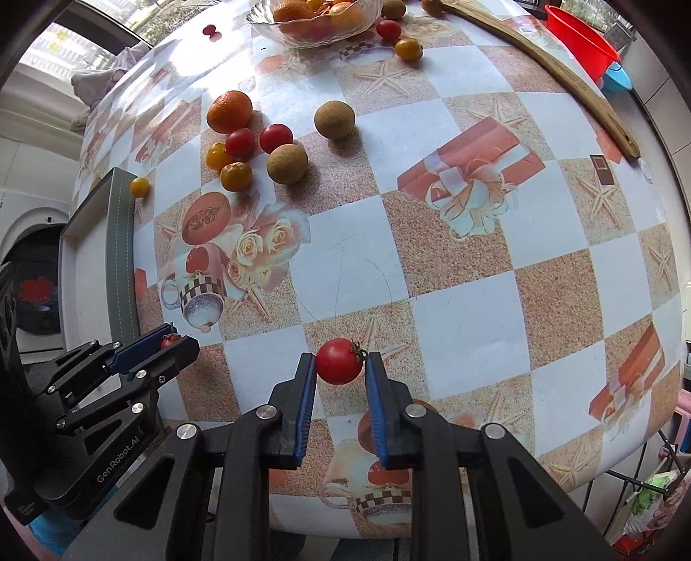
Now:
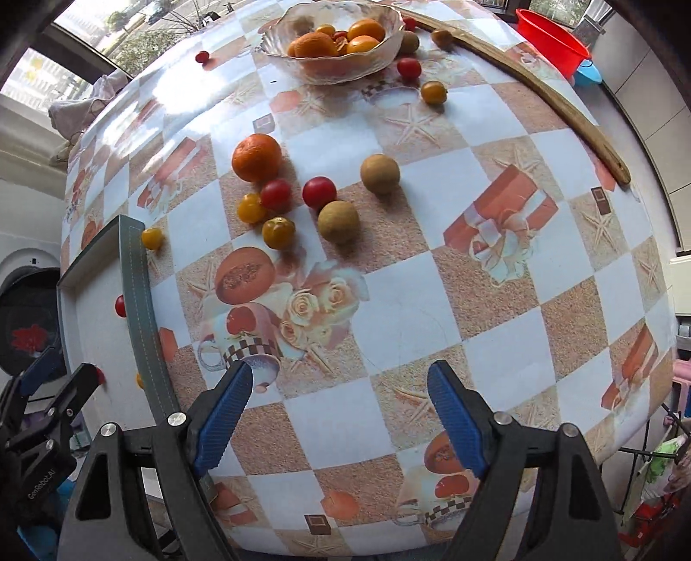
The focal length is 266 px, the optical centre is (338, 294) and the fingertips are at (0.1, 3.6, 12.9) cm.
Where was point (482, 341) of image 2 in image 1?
[435, 301]
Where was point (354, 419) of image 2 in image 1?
[286, 371]
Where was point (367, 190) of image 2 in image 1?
[323, 136]
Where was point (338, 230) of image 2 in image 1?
[282, 170]
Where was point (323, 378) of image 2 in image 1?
[260, 321]
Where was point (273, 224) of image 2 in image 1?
[229, 167]
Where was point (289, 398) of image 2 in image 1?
[228, 340]
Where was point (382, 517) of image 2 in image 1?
[310, 491]
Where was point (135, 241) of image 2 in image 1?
[125, 190]
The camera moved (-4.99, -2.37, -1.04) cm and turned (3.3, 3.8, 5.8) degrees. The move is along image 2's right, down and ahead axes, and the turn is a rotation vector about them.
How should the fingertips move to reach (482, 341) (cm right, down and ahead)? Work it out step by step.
Same point in image 1: (435, 301)
Lens distortion: too large to triangulate
Depth ≈ 15.5 cm
Right of the camera ≈ 9.5 cm
Down from the camera ≈ 3.0 cm
Offset = (right, down, depth) − fingertips = (9.5, 3.0, 15.5) − (0.1, 3.6, 12.9) = (9.4, -0.6, 2.6) cm
Between the fingers? no
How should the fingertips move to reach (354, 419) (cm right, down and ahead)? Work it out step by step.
Same point in image 1: (286, 371)
Lens distortion: small
Corrected for the turn = (286, 371) rotated by (-3.3, -3.8, -5.8) degrees = (275, 395)
Shift in x = 275 − 354 = -79 px
Pixels from centre = 275 − 338 = -63 px
Depth = (focal length × move right − pixels from centre × move ahead) ÷ shift = (266 × (-4.99) − (-63) × (-1.04)) ÷ (-79) = (-1327.34 − 65.52) ÷ (-79) = -1392.86 ÷ (-79) = 17.6 cm
Right of the camera ≈ 1.1 cm
Down from the camera ≈ 8.9 cm
Offset = (right, down, depth) − fingertips = (1.1, 8.9, 17.6) − (0.1, 3.6, 12.9) = (1.0, 5.3, 4.7) cm
Between the fingers? no
